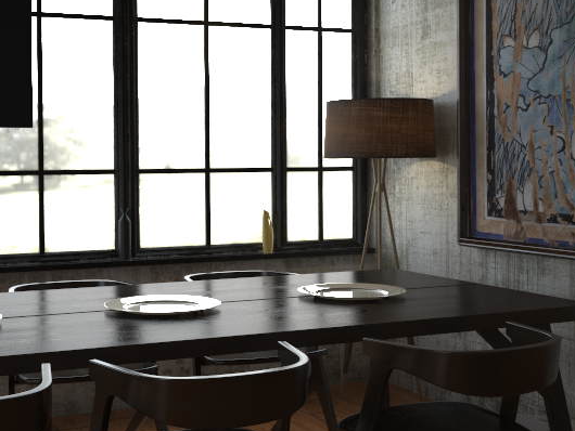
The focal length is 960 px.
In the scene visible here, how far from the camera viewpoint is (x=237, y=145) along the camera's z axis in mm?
6847

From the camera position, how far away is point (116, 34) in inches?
251

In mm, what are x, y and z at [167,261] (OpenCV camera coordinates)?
(-812, 312, 6477)

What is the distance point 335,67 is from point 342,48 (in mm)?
159

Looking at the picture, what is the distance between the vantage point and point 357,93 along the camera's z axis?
23.9 feet

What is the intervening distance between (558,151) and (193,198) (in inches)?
97.3

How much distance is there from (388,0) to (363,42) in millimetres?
364

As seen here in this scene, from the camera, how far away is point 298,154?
23.3 feet

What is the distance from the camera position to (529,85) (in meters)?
5.76

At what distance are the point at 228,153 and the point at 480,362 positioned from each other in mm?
3658

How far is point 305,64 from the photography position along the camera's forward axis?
708 cm

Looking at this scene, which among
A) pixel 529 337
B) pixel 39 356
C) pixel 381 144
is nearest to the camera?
pixel 39 356

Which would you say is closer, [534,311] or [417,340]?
[534,311]

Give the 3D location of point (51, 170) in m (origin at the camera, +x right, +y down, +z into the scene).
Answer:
(-1.55, -0.30, 6.22)

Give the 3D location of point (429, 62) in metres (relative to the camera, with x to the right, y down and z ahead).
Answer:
(0.97, -1.06, 6.71)

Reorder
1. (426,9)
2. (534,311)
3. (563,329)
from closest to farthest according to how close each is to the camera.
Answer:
1. (534,311)
2. (563,329)
3. (426,9)

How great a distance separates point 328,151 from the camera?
6.42 m

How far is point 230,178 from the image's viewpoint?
22.4 ft

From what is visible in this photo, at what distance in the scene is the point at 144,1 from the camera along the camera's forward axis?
647cm

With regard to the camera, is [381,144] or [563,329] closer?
[563,329]

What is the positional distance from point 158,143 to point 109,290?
189 cm

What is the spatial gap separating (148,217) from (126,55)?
1111 mm

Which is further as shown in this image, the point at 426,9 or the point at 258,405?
the point at 426,9
